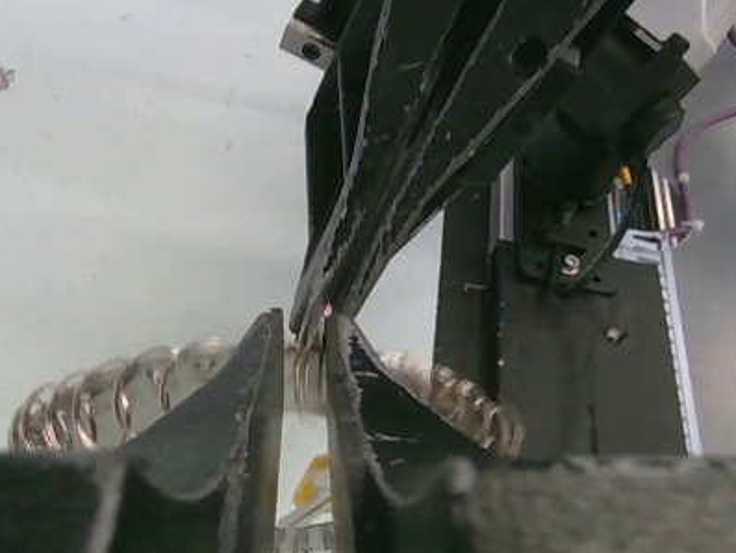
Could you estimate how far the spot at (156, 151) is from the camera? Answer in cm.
That's 50.6 centimetres.
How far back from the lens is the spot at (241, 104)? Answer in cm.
That's 54.8 centimetres.
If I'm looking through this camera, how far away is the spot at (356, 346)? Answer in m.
The depth is 0.135 metres.
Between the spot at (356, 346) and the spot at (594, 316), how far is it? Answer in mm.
It comes to 394 millimetres.
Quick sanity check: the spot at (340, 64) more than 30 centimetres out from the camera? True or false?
false
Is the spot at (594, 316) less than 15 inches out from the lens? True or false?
false
